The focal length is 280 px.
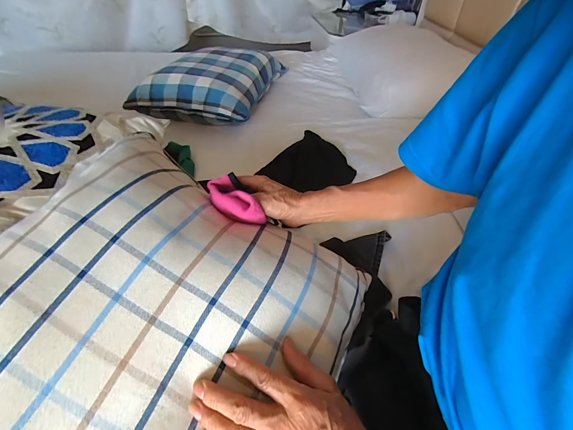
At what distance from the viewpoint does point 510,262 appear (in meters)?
0.182

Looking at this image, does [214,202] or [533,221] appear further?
[214,202]

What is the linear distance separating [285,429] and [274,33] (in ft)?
6.457

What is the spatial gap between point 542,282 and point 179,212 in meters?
0.328

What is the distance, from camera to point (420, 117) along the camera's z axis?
843 mm

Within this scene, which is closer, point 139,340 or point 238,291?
point 139,340

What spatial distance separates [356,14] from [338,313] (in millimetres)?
1879

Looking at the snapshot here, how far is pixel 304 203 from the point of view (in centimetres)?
40.5

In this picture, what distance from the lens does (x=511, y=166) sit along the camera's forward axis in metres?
0.193

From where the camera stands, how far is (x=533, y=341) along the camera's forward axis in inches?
6.62

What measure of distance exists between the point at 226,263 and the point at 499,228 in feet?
0.819

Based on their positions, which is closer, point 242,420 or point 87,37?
point 242,420

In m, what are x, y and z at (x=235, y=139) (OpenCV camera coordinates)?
(-0.144, -0.214, 0.808)

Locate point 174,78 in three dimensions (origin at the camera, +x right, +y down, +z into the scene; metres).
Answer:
(-0.305, -0.372, 0.774)

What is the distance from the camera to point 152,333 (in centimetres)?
27.0

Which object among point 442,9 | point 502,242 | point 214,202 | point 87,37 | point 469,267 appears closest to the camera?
point 502,242

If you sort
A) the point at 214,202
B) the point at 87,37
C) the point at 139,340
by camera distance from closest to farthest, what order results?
the point at 139,340 → the point at 214,202 → the point at 87,37

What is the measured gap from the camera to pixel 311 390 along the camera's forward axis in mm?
260

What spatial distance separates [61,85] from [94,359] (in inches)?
44.43

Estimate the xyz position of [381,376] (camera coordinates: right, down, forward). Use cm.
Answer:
(10.5, 17.9, 31.6)

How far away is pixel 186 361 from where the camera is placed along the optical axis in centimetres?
27.1

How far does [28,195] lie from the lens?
39.8 centimetres

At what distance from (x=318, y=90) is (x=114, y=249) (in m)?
0.945
